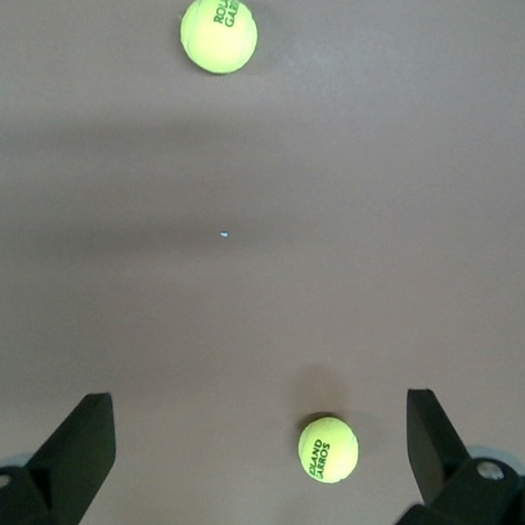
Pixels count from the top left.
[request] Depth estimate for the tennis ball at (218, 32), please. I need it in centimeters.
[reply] 42.8 cm
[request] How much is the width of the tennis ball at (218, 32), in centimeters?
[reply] 6.7 cm
